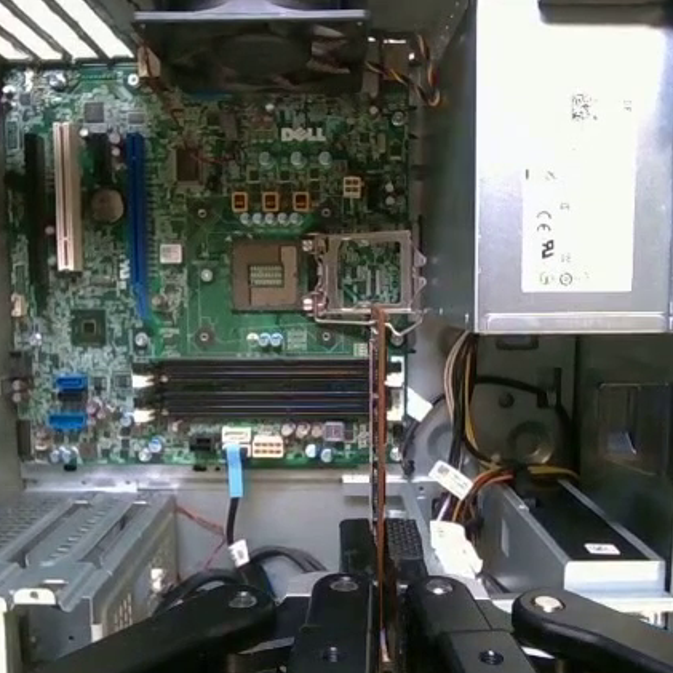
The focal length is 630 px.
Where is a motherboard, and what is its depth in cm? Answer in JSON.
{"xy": [208, 246], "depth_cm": 38.3}
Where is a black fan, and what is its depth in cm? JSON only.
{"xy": [237, 23], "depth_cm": 24.1}
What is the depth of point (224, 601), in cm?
10.9
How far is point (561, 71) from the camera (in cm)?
23.5
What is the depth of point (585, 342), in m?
0.39
